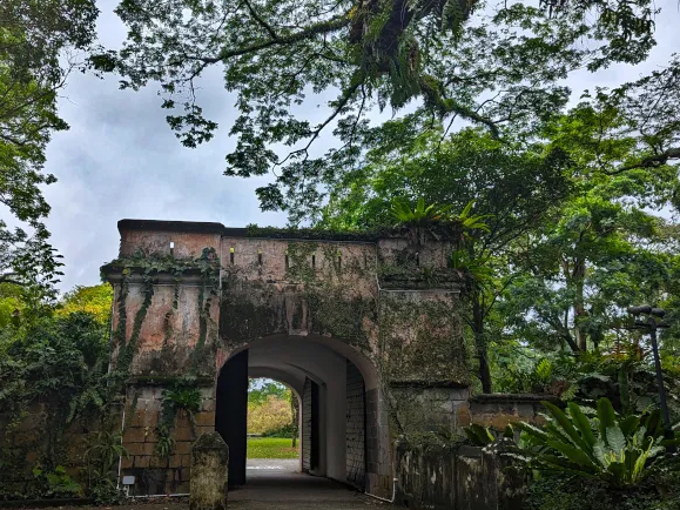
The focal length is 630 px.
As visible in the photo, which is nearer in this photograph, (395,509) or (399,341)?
(395,509)

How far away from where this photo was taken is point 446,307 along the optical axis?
39.1 feet

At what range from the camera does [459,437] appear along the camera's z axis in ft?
34.6

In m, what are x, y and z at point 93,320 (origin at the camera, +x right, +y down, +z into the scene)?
(-4.52, 1.19, 11.57)

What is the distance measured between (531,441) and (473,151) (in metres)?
8.43

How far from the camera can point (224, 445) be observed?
707 centimetres

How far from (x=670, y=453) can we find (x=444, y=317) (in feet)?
17.9

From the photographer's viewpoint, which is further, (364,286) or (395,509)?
(364,286)

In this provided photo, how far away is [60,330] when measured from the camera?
11119 millimetres

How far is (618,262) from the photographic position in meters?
17.0

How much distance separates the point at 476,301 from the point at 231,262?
636 cm

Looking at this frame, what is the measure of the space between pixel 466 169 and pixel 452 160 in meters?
0.39

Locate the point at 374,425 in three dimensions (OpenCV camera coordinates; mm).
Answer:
(627, 3153, 11910)

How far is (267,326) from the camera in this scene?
11.4 meters

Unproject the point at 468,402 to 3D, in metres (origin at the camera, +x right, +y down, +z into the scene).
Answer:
(2.30, 2.64, 11.60)

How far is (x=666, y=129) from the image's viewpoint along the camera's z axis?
759 centimetres

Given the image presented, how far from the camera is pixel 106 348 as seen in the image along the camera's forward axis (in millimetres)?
11013

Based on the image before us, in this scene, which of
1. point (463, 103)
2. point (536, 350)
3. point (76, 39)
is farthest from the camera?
point (536, 350)

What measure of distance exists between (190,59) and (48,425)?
6.37 m

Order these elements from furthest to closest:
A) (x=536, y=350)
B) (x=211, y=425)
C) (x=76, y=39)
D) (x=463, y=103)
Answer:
(x=536, y=350)
(x=463, y=103)
(x=211, y=425)
(x=76, y=39)

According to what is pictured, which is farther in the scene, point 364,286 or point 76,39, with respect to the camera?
point 364,286

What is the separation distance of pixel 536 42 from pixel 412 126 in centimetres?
495

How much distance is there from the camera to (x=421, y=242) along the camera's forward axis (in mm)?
12148
